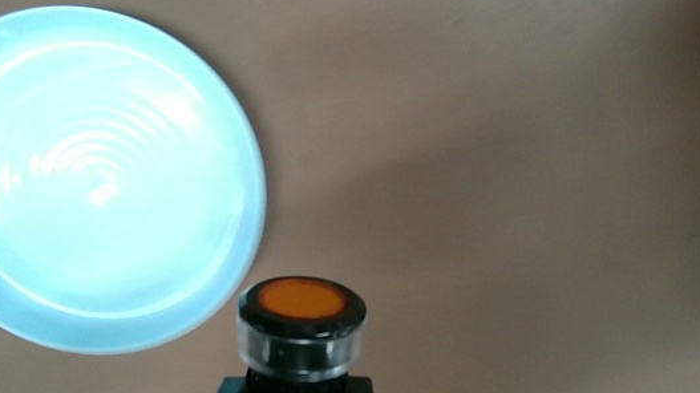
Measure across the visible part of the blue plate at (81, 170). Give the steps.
Actual span ≈ 18.5 cm
Opposite edges: (81, 8), (81, 352)
Apparent span = 352 - 8 = 344 px
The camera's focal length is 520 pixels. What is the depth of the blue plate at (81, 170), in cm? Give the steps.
Distance from the camera = focal length * actual span / apparent span = 520 * 18.5 / 344 = 28.0 cm
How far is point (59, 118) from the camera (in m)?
0.272
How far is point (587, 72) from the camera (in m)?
0.299
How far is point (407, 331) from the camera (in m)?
0.331
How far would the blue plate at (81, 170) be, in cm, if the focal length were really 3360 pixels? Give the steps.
Distance from the camera = focal length * actual span / apparent span = 3360 * 18.5 / 344 = 180.7 cm
